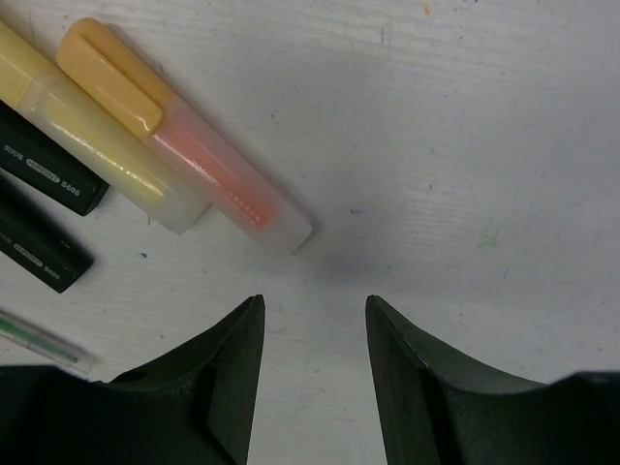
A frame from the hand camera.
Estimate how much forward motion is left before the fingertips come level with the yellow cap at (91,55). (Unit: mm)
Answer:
About 55 mm.
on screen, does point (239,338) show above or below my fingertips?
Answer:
Below.
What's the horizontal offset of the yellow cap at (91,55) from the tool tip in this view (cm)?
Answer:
Left: 8.0 cm.
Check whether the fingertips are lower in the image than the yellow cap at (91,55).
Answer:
Yes.
